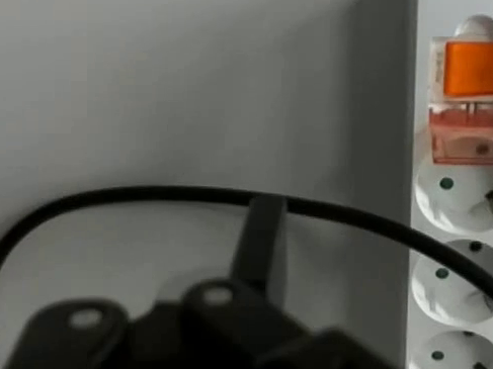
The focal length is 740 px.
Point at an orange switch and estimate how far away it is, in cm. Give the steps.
Position in the image: (474, 57)
Opposite edges: (474, 96), (475, 41)
Size in pixels = √((475 - 474)² + (96 - 41)²) = 55 px
True size ≈ 2.0 cm
Distance = focal length · true size / size in pixels = 740 · 2.0 / 55 = 26.9 cm
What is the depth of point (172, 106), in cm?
32.0
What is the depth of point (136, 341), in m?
0.111
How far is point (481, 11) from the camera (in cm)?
25.8
